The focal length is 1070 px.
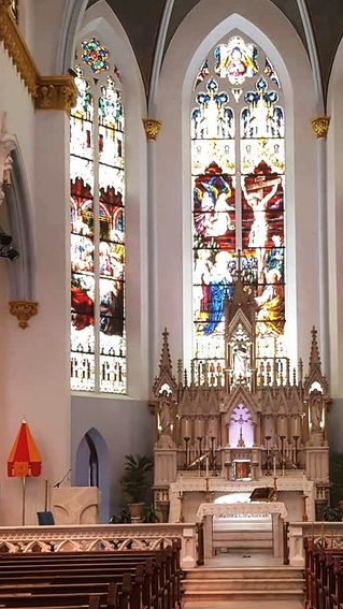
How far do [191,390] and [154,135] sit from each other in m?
7.07

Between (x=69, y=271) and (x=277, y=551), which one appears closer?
(x=277, y=551)

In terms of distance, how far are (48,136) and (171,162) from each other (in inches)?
224

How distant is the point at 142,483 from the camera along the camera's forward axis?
25.6m

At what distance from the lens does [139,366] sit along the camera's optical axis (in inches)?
1079

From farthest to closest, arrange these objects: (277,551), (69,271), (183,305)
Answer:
(183,305), (69,271), (277,551)

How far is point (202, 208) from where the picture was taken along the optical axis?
95.4 feet

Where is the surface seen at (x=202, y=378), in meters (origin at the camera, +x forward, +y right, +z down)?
(26.48, 0.77, 1.85)

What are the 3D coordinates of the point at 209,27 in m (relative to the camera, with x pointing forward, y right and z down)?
(29.60, 1.04, -7.44)

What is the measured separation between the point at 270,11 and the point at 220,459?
12.3m

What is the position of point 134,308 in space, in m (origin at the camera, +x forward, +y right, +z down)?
(27.64, -0.93, 0.13)

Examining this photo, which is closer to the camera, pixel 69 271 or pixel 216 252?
pixel 69 271

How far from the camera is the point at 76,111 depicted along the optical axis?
2725cm

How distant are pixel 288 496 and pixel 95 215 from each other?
8533 millimetres

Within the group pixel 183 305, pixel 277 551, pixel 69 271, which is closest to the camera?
pixel 277 551

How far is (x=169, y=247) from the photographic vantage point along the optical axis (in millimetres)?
28401

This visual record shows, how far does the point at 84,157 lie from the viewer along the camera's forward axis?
27.1 metres

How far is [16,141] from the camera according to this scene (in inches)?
851

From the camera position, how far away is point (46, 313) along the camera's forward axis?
23.1 m

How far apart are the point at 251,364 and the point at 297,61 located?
854cm

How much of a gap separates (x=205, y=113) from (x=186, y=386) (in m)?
7.93

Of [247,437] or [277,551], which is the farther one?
[247,437]

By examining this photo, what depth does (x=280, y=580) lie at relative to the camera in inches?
609
